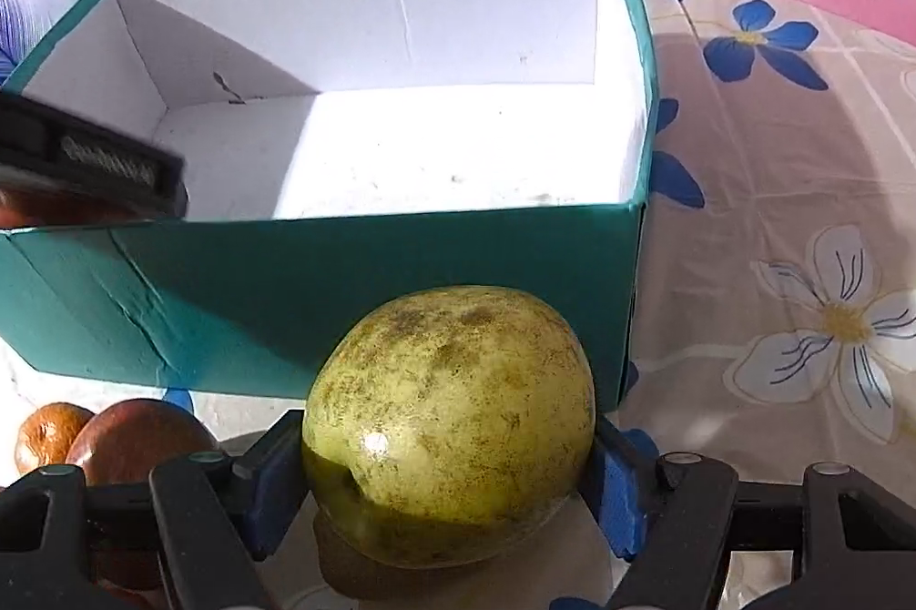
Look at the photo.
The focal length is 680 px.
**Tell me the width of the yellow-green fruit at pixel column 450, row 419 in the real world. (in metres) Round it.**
0.05 m.

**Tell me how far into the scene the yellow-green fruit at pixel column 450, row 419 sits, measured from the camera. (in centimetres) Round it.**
11 cm.

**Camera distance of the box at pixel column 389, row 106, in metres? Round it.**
0.38 m.

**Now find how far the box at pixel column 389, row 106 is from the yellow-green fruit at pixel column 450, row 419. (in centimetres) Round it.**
30 cm.

